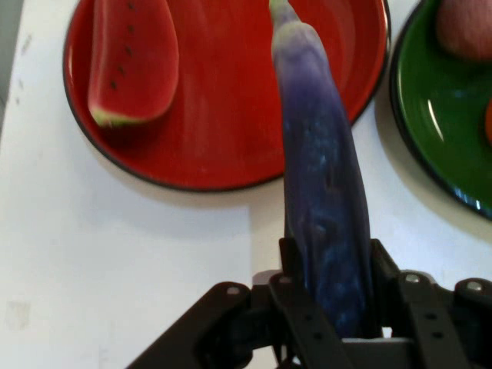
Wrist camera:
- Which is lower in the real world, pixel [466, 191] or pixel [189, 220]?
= pixel [189, 220]
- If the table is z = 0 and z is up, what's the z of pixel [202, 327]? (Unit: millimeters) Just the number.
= 216
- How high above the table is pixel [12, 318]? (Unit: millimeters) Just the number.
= 0
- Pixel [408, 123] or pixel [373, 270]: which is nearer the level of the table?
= pixel [408, 123]
